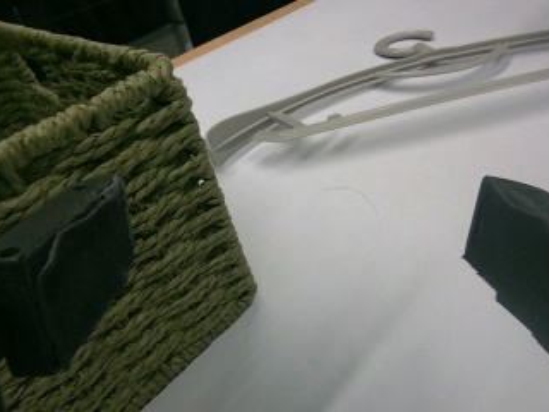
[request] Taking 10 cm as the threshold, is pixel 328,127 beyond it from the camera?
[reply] Yes
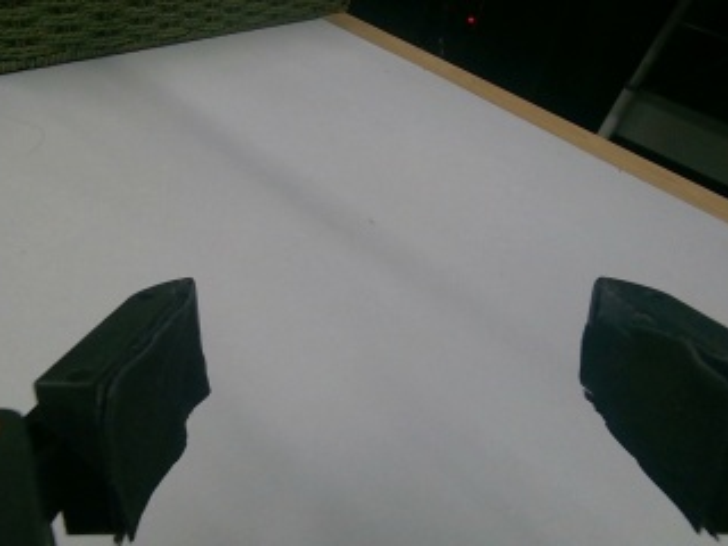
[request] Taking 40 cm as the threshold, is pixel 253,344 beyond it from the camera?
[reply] No
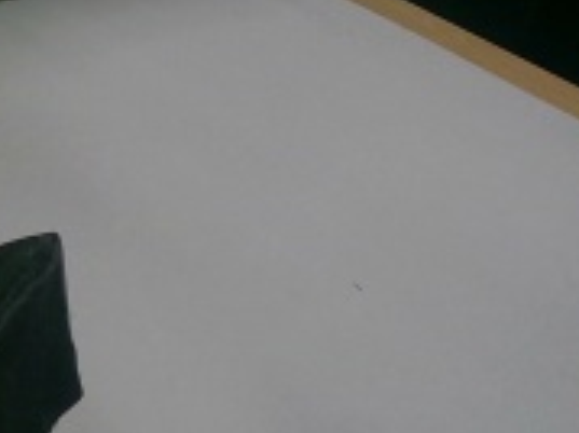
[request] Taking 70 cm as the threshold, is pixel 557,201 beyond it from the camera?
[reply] No
